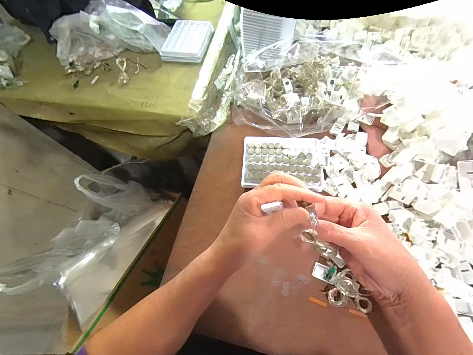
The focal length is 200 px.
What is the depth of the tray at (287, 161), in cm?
34.4
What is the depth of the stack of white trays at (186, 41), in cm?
47.8
